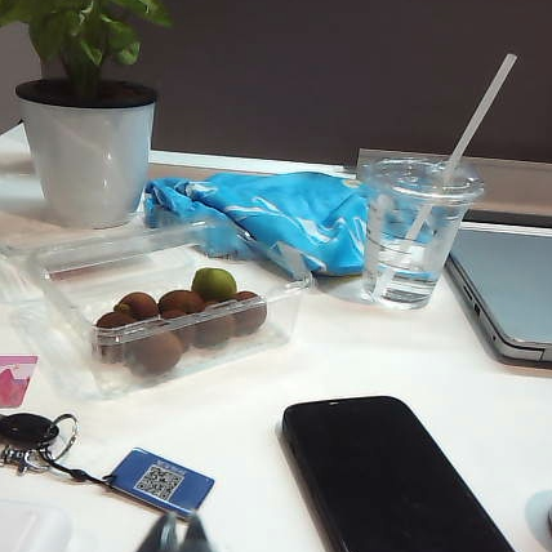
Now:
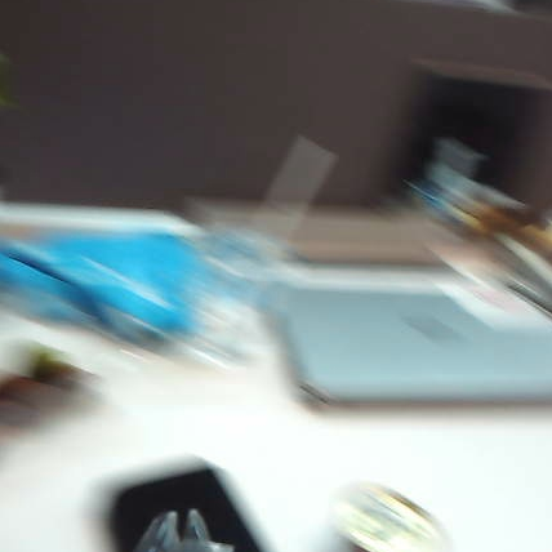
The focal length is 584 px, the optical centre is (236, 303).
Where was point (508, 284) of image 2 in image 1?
out of view
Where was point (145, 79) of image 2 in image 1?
[316, 14]
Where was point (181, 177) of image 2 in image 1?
[345, 122]
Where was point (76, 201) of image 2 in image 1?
[237, 148]
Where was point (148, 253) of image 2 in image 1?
[310, 194]
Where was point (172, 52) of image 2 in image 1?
out of view
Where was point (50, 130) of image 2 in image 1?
[217, 73]
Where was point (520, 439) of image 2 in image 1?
out of view
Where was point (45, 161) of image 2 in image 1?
[210, 105]
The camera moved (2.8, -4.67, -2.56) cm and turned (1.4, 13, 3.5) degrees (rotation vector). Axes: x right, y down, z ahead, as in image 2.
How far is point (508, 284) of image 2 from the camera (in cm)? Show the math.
Match in image 1: out of view, so can't triangulate
Depth: about 77.7 cm
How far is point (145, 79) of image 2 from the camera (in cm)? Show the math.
Match in image 1: (316, 14)
Lens distortion: small
With the camera's turn undone = (316, 14) rotated by (-1.4, -13, -3.5) degrees = (166, 32)
Parallax in y = 32 - 79 = -47 px
Pixels from centre = 32 - 303 = -271 px
Depth = (focal length * move down - pixels from centre * move ahead) / parallax = (584 * (-4.67) - (-271) * (-2.56)) / (-47) = (-2727.28 - 693.76) / (-47) = -3421.04 / (-47) = 72.8 cm
